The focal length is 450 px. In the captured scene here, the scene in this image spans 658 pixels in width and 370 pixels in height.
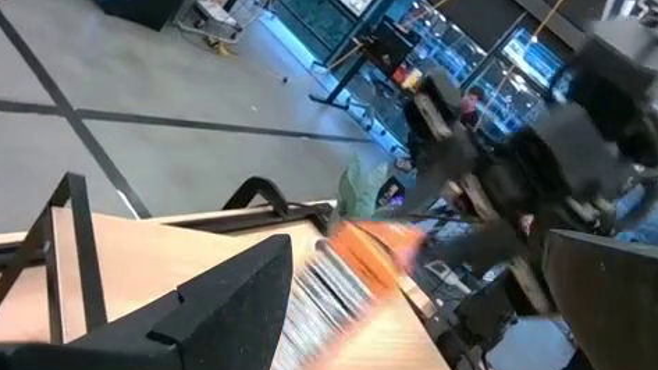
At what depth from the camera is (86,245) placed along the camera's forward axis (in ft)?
0.965

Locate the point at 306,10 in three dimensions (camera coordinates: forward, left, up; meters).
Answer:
(4.736, 0.223, 1.834)

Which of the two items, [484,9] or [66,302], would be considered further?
[484,9]

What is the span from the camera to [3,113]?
190.0 cm

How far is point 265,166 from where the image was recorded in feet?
9.822

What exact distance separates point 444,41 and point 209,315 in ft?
14.978

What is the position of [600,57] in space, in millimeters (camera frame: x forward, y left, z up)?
(274, -177, 83)

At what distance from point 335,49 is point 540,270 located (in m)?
4.598

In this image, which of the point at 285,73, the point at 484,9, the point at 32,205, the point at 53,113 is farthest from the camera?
the point at 285,73

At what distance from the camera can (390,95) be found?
452.8 centimetres

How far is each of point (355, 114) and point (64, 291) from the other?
15.420ft

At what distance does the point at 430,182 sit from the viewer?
29.5 centimetres

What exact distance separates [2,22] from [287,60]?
311.1cm

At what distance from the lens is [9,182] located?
1665mm

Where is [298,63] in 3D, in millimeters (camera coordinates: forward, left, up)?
(5091, 330, 1367)

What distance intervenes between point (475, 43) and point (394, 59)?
796 mm

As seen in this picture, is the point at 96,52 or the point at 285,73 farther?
the point at 285,73

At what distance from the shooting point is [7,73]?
2104mm

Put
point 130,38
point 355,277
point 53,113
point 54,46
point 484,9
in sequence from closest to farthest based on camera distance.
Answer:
point 355,277 < point 53,113 < point 54,46 < point 130,38 < point 484,9

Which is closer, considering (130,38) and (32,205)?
(32,205)

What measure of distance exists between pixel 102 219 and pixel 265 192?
1.439 feet

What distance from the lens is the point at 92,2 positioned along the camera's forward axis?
320.6 cm

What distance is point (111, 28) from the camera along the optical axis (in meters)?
3.086
